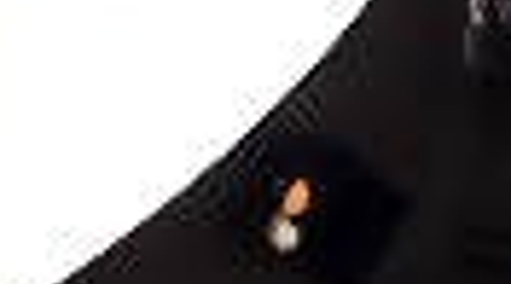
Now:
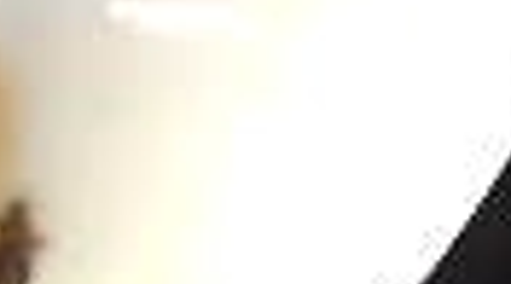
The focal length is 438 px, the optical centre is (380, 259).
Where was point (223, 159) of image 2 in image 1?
out of view
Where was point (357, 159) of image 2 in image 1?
out of view
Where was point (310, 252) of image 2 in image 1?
out of view
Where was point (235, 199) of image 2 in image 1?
out of view
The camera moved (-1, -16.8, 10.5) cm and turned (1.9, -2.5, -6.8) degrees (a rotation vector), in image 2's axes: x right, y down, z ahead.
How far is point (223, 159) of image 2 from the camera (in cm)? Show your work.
In image 1: out of view, so can't triangulate
Estimated depth ≈ 12.8 cm
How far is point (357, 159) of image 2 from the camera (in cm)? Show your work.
In image 1: out of view, so can't triangulate
Estimated depth ≈ 15.3 cm
